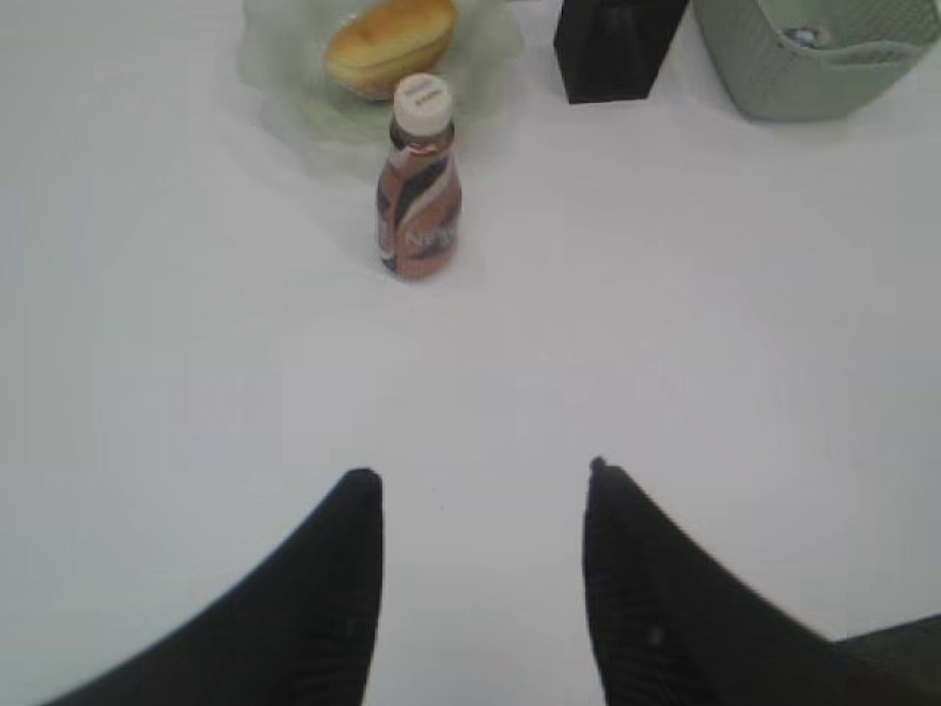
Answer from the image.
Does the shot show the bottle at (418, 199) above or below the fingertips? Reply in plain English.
In the shot, the bottle at (418, 199) is above the fingertips.
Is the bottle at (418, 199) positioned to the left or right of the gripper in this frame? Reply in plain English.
To center on the bottle at (418, 199), the arm must translate left.
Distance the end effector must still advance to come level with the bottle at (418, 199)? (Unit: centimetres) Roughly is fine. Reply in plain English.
The fingertips would come level with the bottle at (418, 199) after a forward move of 35 centimetres.
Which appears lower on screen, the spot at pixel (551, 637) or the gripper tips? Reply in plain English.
In the camera image, the spot at pixel (551, 637) appears lower than the gripper tips.
